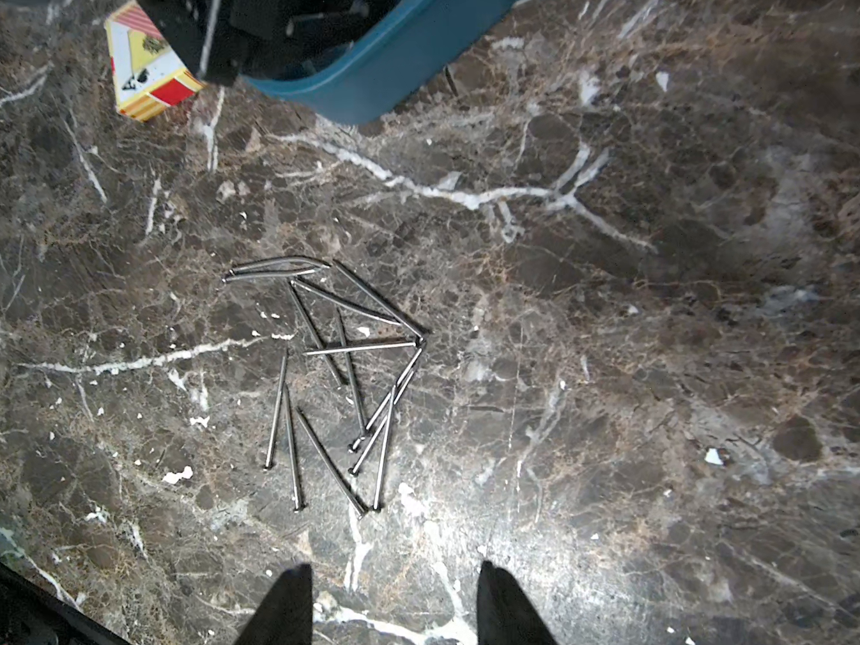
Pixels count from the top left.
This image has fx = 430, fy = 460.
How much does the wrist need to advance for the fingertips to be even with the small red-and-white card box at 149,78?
It's 0.269 metres.
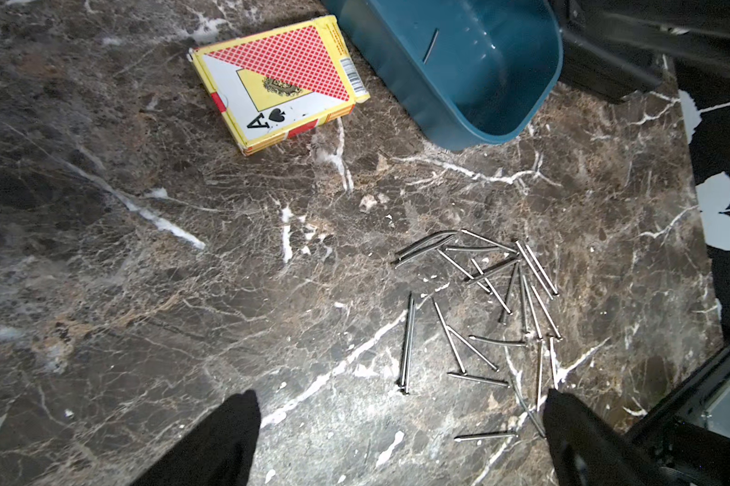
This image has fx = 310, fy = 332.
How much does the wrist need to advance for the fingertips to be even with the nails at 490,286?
It's 0.197 metres.
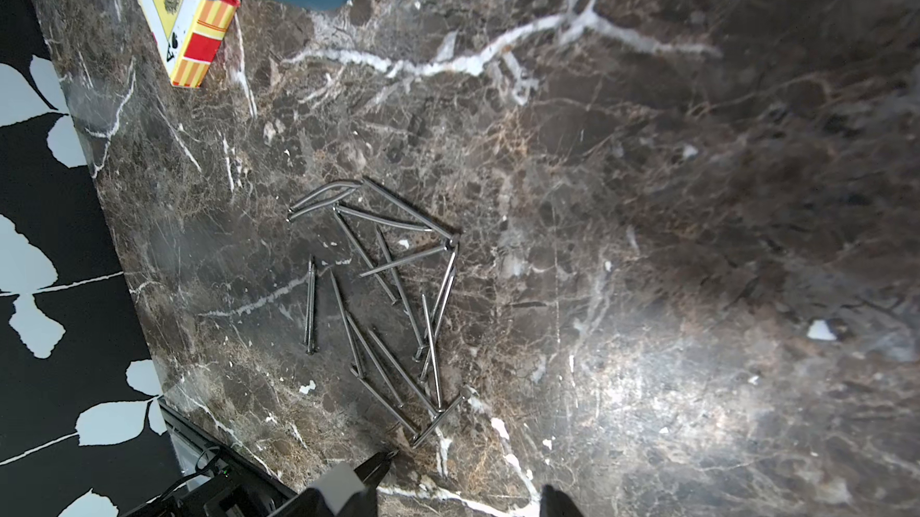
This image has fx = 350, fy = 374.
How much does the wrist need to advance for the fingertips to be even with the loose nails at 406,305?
It's 0.126 metres.
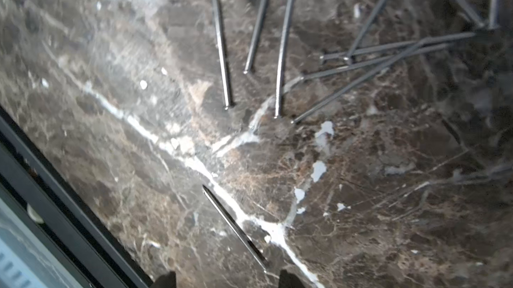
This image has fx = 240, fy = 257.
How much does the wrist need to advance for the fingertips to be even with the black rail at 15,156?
It's 0.100 metres.
